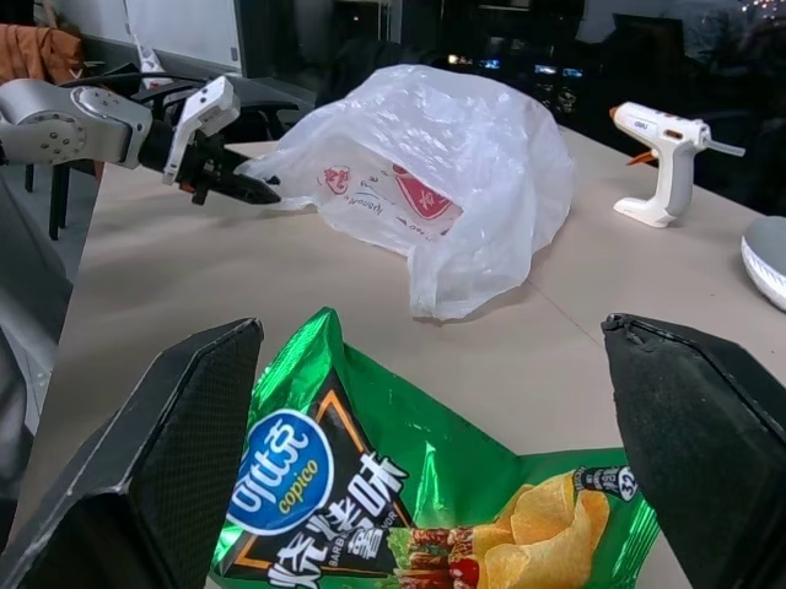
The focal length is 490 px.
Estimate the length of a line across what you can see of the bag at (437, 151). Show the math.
True size ≈ 20.3 cm
Edges: (368, 242), (492, 81)
Size in the image = √((492 − 368)² + (242 − 81)²) = 203 px
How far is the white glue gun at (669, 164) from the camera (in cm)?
50.8
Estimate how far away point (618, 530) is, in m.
0.173
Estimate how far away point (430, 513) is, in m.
0.187
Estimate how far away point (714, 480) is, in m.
0.066
